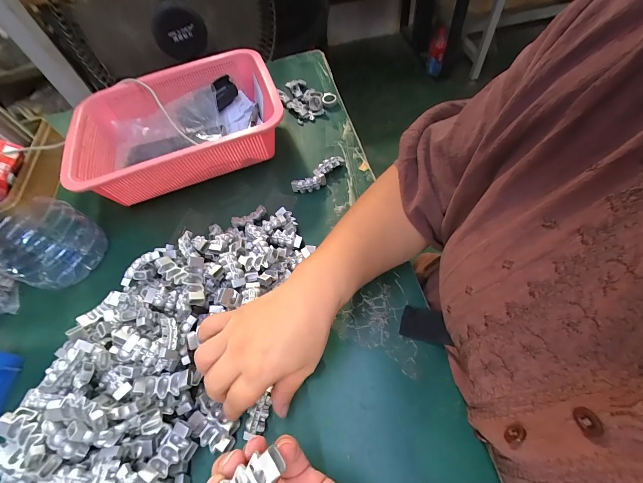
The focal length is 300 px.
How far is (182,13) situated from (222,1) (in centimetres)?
14.9

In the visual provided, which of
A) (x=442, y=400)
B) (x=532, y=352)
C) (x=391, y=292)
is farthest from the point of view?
(x=391, y=292)

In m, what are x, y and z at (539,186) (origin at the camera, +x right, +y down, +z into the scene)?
(0.135, -0.034, 0.185)

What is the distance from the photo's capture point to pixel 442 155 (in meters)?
0.274

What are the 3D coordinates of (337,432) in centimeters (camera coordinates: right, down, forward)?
(1.5, 17.3, 27.2)

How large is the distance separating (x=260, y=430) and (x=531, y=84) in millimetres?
337

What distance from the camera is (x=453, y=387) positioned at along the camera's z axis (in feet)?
0.918

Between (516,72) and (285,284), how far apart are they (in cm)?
23.3

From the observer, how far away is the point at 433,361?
29.4 centimetres

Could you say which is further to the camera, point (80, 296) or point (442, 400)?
point (80, 296)

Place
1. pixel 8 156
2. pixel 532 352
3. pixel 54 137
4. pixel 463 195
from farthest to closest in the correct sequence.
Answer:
1. pixel 54 137
2. pixel 8 156
3. pixel 463 195
4. pixel 532 352

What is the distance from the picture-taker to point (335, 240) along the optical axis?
11.22 inches

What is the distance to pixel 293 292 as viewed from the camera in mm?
249

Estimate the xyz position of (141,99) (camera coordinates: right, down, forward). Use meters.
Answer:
(-0.300, -0.237, 0.497)

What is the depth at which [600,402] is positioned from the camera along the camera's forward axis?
0.481 feet

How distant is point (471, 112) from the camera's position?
0.253 m

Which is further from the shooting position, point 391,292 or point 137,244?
point 137,244

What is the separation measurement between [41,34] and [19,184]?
0.218m

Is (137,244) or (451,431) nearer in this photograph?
(451,431)

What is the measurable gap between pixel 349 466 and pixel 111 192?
434mm

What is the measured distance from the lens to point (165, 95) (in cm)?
51.3

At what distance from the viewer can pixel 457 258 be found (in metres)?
0.235

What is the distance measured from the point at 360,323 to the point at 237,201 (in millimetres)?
251
